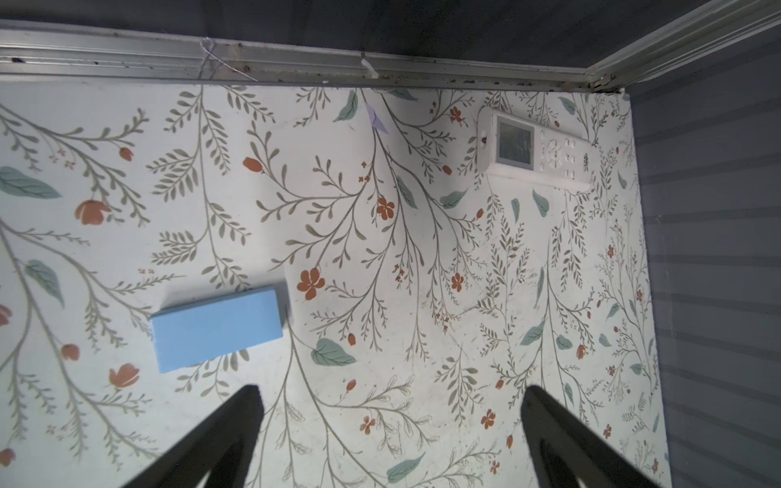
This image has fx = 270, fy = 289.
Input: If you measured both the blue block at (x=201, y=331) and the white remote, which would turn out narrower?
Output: The blue block.
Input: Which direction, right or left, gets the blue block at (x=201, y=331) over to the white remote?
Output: Right.
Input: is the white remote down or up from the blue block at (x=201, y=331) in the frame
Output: Up.
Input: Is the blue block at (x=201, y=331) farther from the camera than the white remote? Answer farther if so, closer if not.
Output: Closer.
